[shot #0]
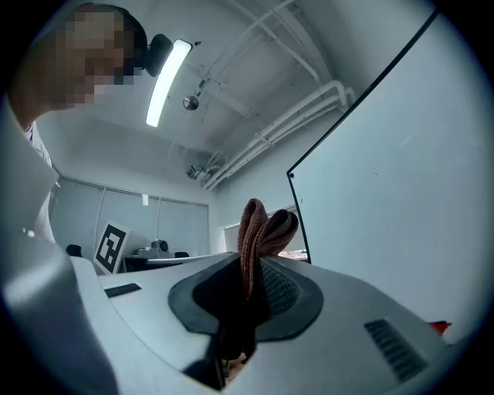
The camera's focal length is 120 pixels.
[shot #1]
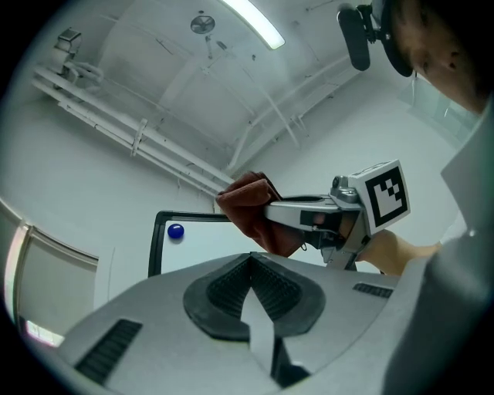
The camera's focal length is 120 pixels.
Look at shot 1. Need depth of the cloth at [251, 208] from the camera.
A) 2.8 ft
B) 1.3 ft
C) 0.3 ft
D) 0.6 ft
D

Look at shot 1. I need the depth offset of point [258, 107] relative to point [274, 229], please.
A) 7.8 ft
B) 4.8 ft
B

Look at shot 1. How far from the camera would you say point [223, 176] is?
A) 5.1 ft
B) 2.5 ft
A

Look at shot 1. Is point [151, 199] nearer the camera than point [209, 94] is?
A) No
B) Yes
B

